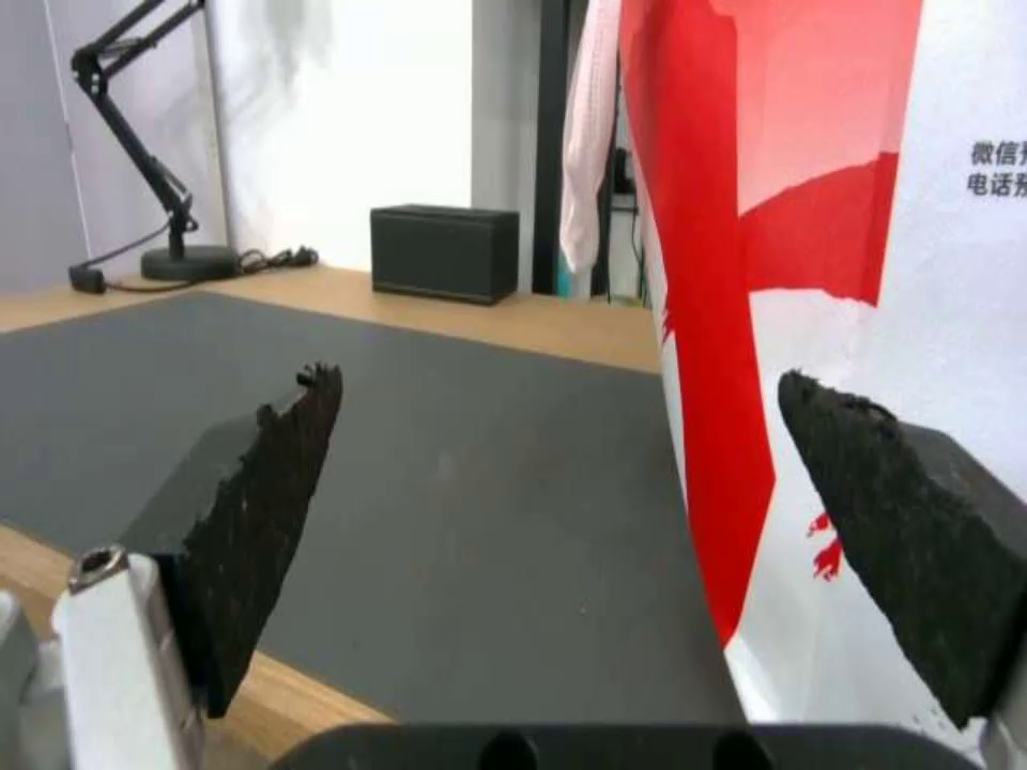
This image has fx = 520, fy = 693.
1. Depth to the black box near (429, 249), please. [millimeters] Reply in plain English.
The black box near (429, 249) has a depth from the camera of 769 mm.
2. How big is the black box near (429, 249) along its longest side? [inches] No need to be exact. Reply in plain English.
Lengthwise, the black box near (429, 249) comes in at around 9 in.
